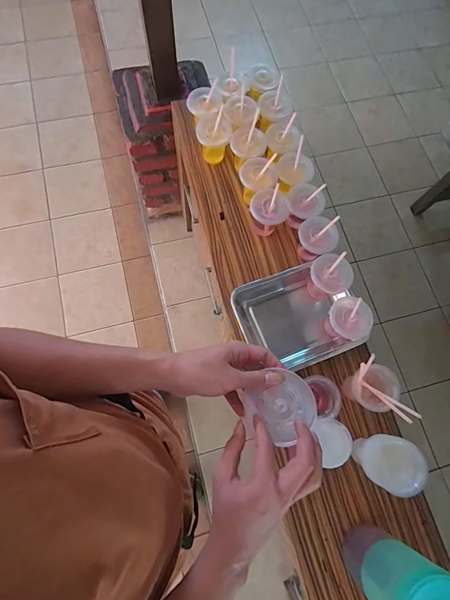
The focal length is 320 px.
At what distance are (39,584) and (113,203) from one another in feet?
5.40

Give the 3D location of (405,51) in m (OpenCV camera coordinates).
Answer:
(1.044, -1.441, 1.871)

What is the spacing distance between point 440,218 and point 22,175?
6.726ft

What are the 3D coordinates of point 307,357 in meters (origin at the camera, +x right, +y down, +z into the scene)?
(0.187, 0.132, 0.735)

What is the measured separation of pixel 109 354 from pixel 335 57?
215.8 cm

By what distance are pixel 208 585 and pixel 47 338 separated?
32.4 centimetres

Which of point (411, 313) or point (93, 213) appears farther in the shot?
point (93, 213)

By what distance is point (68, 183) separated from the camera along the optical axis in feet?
5.34

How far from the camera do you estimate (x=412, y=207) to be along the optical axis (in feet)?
4.92

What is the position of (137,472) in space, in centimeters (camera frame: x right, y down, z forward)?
(-9.1, 18.0, 33.7)

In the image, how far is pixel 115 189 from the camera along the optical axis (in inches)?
65.01

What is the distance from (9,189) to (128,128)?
0.89m

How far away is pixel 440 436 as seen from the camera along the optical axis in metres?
1.27

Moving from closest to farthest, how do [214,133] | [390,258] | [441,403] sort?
[214,133] < [441,403] < [390,258]

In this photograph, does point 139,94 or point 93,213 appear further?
point 93,213

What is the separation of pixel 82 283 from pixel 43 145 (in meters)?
0.78

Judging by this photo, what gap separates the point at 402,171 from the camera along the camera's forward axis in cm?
163.9

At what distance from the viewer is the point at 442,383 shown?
134.9cm

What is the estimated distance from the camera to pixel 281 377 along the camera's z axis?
0.42 meters

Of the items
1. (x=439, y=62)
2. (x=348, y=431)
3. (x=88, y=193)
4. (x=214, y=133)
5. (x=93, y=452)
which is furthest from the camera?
(x=439, y=62)

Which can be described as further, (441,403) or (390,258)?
(390,258)

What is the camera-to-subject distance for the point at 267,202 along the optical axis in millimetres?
755

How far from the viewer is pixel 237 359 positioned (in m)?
0.41
